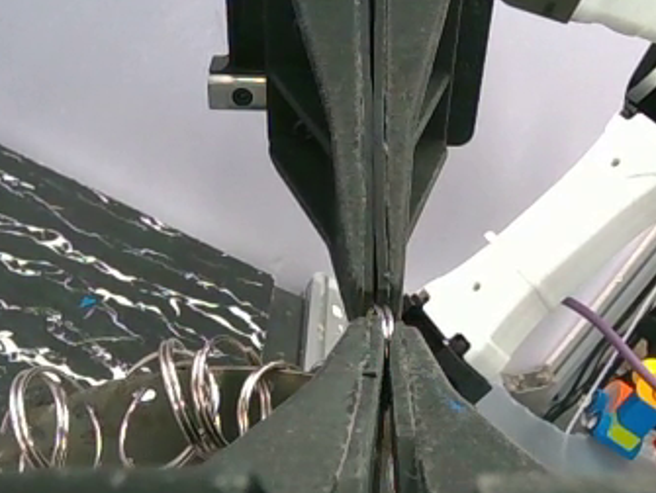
<question>is the camera less than 90 cm away from the surface at (482, 284)
Write 1 for yes and 0 for no.</question>
<answer>1</answer>
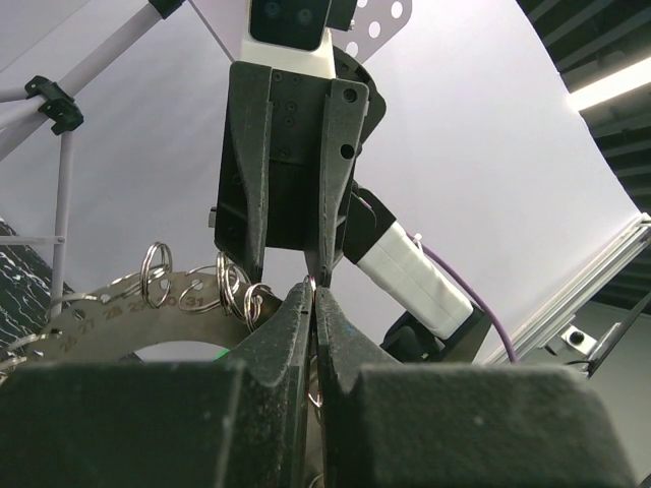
<question>is the camera less than 50 cm away from the surface at (184, 183)
Write 1 for yes and 0 for no.</question>
<answer>0</answer>
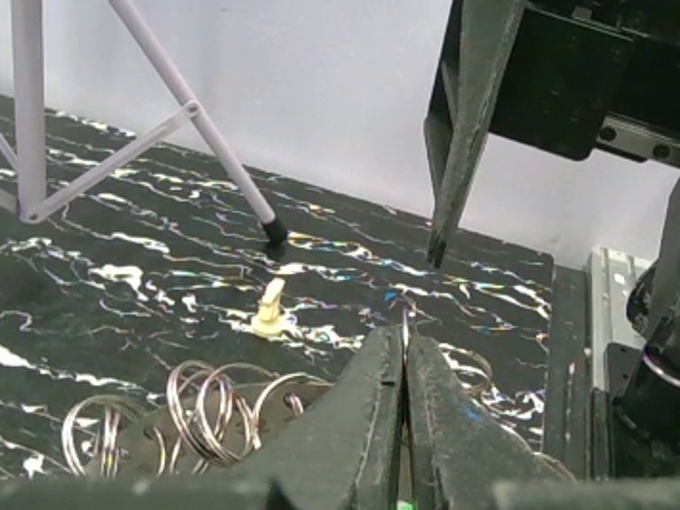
<question>is the camera less than 60 cm away from the surface at (89, 108)
Write 1 for yes and 0 for no.</question>
<answer>0</answer>
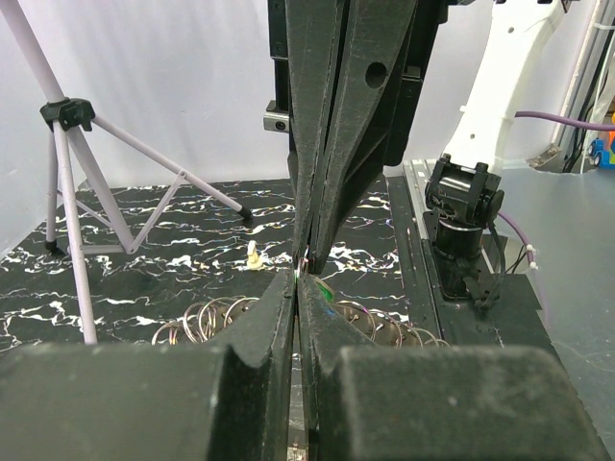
<question>is the camera less than 44 cm away from the surface at (418, 224)
Write 1 for yes and 0 for no.</question>
<answer>0</answer>
